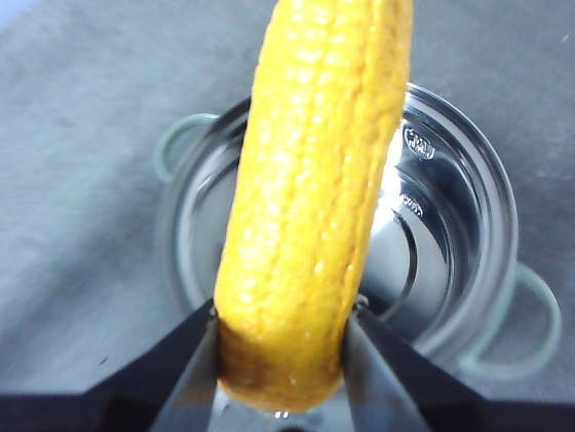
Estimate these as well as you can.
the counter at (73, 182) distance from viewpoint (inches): 20.5
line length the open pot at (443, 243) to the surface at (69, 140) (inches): 17.1
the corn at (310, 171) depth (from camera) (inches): 4.2
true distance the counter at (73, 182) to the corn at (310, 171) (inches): 19.0
